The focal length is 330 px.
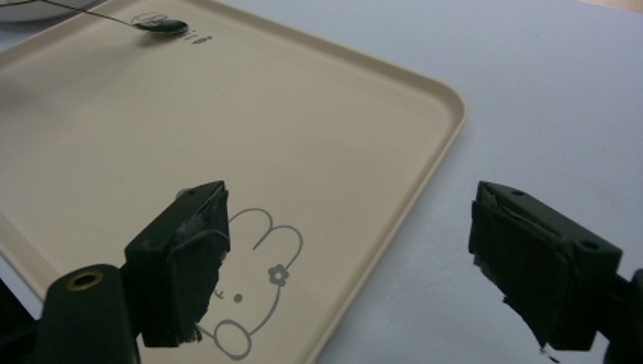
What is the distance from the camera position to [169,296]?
67 mm

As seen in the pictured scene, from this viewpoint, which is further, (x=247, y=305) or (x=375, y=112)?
(x=375, y=112)

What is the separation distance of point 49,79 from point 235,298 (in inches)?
10.72

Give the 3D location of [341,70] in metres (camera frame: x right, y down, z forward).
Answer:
(0.018, -0.095, 0.282)

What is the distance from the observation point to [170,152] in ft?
0.771

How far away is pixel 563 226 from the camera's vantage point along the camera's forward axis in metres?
0.071

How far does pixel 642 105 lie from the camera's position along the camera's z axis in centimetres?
25.5

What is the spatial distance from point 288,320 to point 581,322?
0.130m

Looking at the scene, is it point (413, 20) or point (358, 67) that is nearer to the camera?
point (358, 67)

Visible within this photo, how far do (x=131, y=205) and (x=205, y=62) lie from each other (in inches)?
5.91

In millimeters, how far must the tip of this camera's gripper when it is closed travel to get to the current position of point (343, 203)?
94

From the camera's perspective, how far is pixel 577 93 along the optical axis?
0.265m

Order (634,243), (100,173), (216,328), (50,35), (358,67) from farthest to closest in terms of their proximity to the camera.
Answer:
(50,35) → (358,67) → (100,173) → (634,243) → (216,328)

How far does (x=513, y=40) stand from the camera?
0.311m

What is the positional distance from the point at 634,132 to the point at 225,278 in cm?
30.0

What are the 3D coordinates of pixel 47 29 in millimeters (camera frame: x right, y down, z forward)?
(-264, -147, 317)

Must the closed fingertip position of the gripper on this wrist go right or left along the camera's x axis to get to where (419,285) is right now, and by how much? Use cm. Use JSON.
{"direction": "right", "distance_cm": 4.5}

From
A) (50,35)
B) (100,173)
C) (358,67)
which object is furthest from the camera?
(50,35)

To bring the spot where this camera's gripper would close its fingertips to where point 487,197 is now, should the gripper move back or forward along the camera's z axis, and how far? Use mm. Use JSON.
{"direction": "back", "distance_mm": 22}

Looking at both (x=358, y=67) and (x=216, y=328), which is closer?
(x=216, y=328)

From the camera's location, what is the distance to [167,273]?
6.6 cm

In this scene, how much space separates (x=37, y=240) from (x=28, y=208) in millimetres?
29

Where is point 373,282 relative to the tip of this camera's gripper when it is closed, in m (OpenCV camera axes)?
(0.020, 0.049, 0.068)

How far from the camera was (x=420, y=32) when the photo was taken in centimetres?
32.1

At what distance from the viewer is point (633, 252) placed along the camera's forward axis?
7.32 inches

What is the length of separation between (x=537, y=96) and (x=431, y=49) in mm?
99

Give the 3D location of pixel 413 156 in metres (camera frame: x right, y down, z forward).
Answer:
(0.063, -0.017, 0.226)
